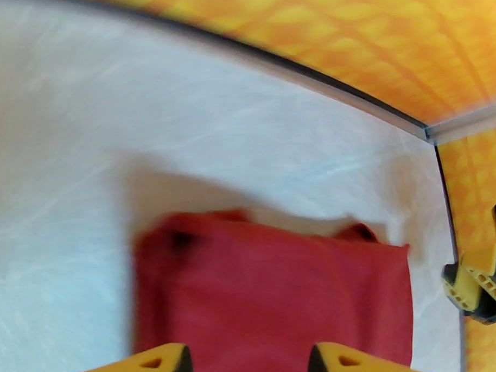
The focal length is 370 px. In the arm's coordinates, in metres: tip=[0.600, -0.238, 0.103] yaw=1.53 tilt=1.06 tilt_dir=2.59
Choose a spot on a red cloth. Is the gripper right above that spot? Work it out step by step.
Red cloth: pixel (236, 289)
Spot straight below the gripper: (96, 321)
Error right in the picture: about 0.070 m
Error up in the picture: about 0.021 m
Picture right, in the arm's axes = (cos(yaw), sin(yaw)) = (cos(1.53), sin(1.53)) = (0.041, 0.999)
Picture up, in the arm's axes = (-sin(yaw), cos(yaw)) = (-0.999, 0.041)
Move = error right * picture right + error up * picture up = 0.070 * (0.041, 0.999) + 0.021 * (-0.999, 0.041) = (-0.018, 0.071) m
New position = tip + move = (0.600, -0.238) + (-0.018, 0.071) = (0.582, -0.167) m
Length of the move = sqrt((-0.018)^2 + 0.071^2) = 0.073 m
Lined up (within 0.02 m)? 0.073 >= 0.02, so no
